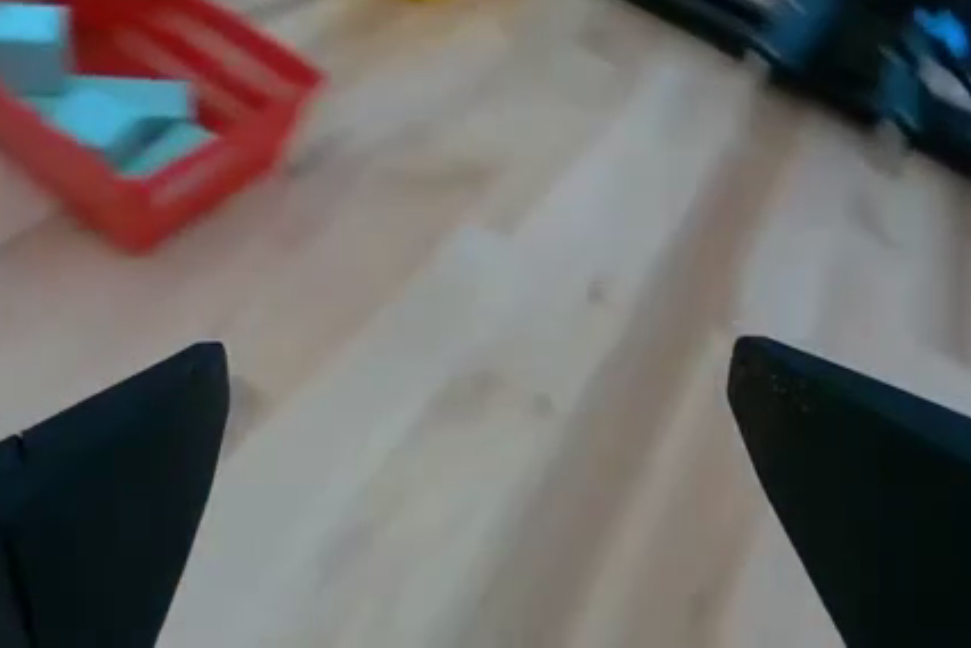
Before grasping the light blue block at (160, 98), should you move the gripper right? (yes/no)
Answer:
No
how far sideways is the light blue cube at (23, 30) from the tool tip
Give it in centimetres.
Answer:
17.8 centimetres to the left, more or less.
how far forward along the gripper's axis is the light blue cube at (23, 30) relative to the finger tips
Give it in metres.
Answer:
The light blue cube at (23, 30) is 0.230 metres ahead.
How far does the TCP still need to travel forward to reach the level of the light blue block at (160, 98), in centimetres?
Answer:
Approx. 25.3 centimetres.
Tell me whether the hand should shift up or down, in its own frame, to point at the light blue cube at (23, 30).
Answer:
To aim directly at the light blue cube at (23, 30), the end effector must shift, in its own frame, up.
